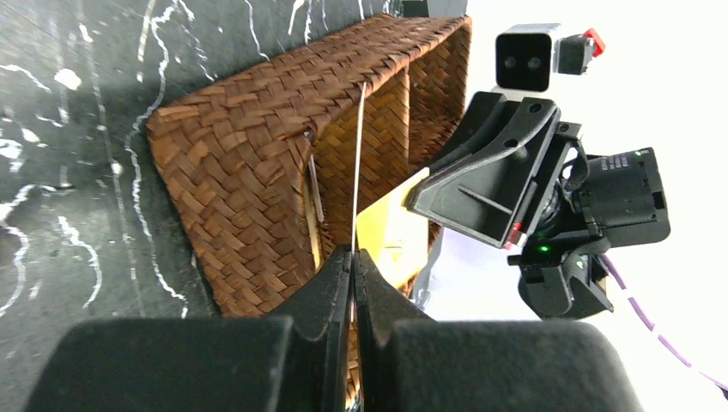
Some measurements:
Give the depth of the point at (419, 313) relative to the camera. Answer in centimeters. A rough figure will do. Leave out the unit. 8
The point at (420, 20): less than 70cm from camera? Yes
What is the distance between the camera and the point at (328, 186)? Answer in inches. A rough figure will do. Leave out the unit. 11
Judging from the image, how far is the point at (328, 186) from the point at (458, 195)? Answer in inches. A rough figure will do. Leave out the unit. 4
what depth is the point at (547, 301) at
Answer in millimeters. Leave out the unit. 321
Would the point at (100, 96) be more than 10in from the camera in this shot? No
